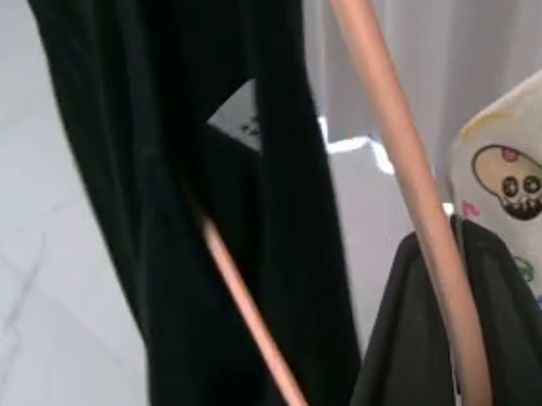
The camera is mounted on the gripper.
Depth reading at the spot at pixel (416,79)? 134 centimeters
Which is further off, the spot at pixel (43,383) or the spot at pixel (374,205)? the spot at pixel (374,205)
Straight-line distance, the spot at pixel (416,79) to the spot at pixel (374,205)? 36 centimeters
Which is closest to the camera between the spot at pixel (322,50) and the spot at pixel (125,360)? the spot at pixel (125,360)
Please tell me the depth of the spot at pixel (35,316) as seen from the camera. 138 centimeters
